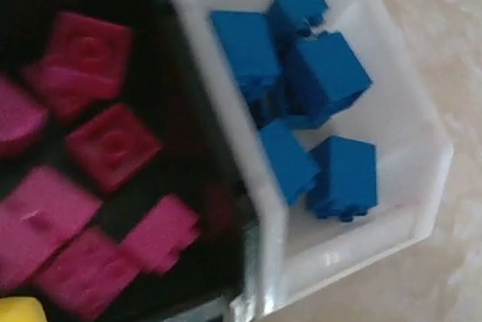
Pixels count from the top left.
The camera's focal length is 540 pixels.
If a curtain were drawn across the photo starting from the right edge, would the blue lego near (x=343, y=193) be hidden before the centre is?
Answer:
yes
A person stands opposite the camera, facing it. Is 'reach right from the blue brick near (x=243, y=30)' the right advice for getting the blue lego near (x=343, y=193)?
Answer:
no
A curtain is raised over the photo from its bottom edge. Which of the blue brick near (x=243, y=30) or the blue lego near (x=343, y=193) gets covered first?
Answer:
the blue lego
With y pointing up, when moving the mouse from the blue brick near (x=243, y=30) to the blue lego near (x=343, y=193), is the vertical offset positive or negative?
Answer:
negative
